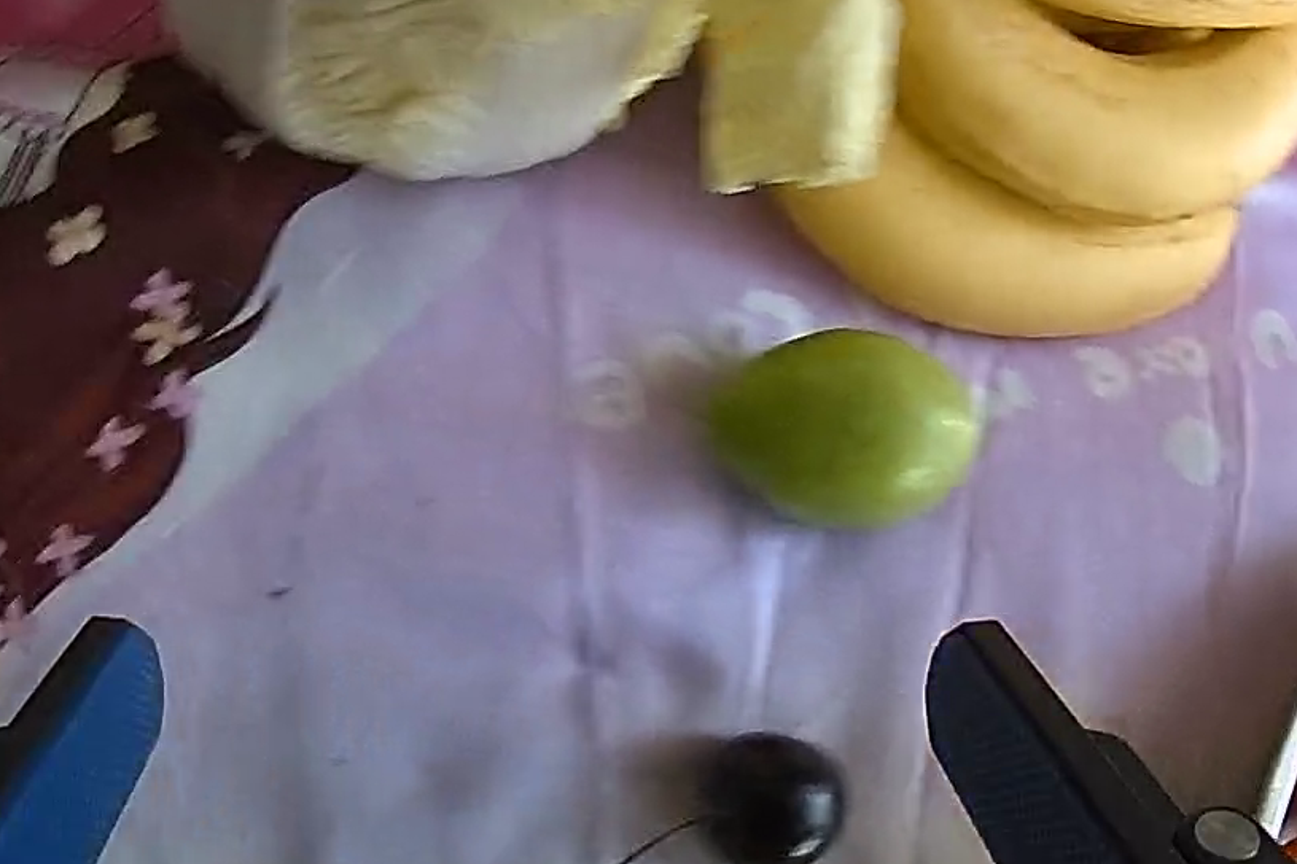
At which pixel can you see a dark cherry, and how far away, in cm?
(778, 802), 15.4 cm

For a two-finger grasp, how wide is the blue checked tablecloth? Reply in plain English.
The camera can't see the blue checked tablecloth from here.

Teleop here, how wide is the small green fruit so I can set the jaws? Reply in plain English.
Maybe 3.7 cm.

